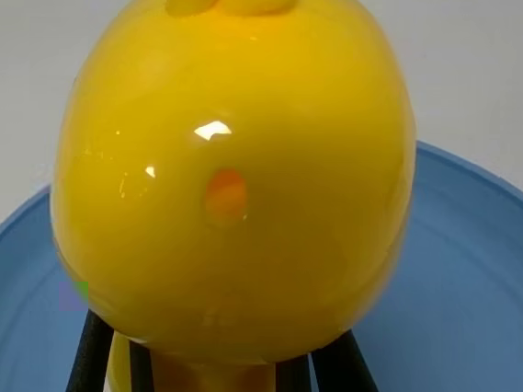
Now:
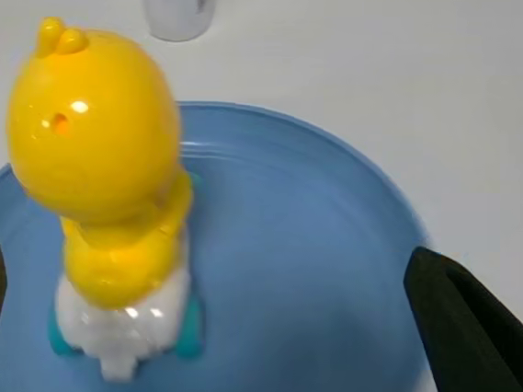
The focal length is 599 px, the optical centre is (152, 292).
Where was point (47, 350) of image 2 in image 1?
out of view
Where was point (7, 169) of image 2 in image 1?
[35, 200]
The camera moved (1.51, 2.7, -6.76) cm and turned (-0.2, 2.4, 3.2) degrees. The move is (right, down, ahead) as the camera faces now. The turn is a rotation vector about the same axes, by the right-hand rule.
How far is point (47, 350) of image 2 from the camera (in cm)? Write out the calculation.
In image 1: out of view, so can't triangulate
Estimated depth ≈ 24.9 cm
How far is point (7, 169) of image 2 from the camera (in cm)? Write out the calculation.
In image 1: (35, 200)
Lens distortion: small
With the camera's turn undone = (35, 200) rotated by (0.2, -2.4, -3.2) degrees = (4, 204)
Parallax in y = 204 - 169 = 35 px
Pixels from centre = 204 - 292 = -88 px
Depth = (focal length × move down - pixels from centre × move ahead) / parallax = (599 × 2.7 - (-88) × (-6.76)) / 35 = (1617.3 - 594.88) / 35 = 1022.42 / 35 = 29.2 cm
